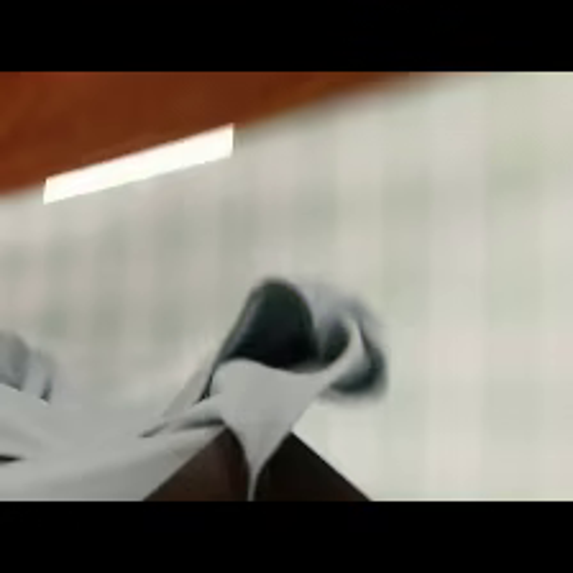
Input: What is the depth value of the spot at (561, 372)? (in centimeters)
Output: ~38.9 cm.
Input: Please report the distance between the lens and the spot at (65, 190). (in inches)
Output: ~25.1 in.
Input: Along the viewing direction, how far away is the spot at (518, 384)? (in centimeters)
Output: ~40.3 cm.
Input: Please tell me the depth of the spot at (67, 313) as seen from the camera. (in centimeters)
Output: ~60.5 cm.
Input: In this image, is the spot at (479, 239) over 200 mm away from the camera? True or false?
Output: True.
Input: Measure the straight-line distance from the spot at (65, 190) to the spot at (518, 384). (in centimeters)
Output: ~48.7 cm.
